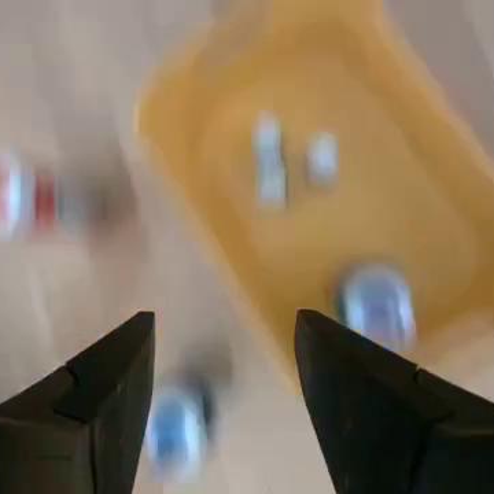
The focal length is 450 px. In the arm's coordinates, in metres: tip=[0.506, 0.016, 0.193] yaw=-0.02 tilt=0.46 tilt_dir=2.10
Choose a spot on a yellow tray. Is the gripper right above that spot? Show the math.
Yellow tray: at (305, 61)
Where the gripper would land: (279, 292)
Offset right in the image: about 0.019 m
Offset up in the image: about 0.149 m
Image right, in the arm's axes = (cos(yaw), sin(yaw)) = (cos(-0.02), sin(-0.02)) = (1.000, -0.020)
Image up, in the arm's axes = (-sin(yaw), cos(yaw)) = (0.020, 1.000)
Move = offset right * image right + offset up * image up = 0.019 * (1.000, -0.020) + 0.149 * (0.020, 1.000) = (0.022, 0.149) m
Target = tip + move = (0.506, 0.016) + (0.022, 0.149) = (0.528, 0.165) m
Distance to move = sqrt(0.022^2 + 0.149^2) = 0.151 m
Lined up (within 0.02 m)? 0.151 >= 0.02, so no
